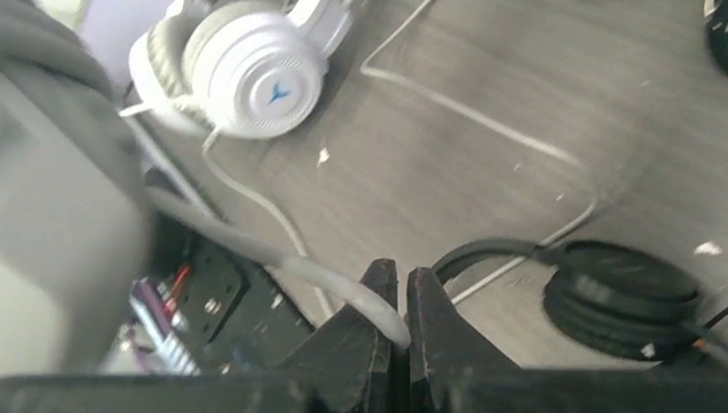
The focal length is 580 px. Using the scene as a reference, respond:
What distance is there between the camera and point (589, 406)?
32mm

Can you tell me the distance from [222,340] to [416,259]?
0.640ft

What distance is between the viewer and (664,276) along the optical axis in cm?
25.0

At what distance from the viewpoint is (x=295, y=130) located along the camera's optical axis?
1.584 feet

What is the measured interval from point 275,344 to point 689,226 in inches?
11.74

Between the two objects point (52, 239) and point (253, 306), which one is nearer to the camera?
point (52, 239)

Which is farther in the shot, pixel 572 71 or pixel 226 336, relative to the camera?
pixel 226 336

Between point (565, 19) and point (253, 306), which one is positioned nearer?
point (565, 19)

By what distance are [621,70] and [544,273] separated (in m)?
0.124

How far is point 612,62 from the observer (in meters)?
0.321

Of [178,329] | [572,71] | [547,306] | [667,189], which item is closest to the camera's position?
[547,306]

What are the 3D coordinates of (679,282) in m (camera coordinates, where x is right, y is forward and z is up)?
(0.141, 0.245, -0.034)

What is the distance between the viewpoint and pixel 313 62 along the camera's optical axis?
0.432 meters

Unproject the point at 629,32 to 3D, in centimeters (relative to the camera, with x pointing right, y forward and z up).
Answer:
(15.2, 31.8, 9.9)

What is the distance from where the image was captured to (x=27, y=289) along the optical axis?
0.352ft

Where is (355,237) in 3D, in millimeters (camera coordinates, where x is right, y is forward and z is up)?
(-5, 417, -22)

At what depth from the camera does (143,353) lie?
21.45 inches

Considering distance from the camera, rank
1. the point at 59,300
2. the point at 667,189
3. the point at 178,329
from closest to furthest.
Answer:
the point at 59,300
the point at 667,189
the point at 178,329

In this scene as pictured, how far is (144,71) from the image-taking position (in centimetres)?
45.3

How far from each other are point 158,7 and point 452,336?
73.4 centimetres

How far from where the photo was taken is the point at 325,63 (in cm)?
44.6

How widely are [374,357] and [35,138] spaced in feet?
0.262

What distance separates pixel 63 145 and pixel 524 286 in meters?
0.264
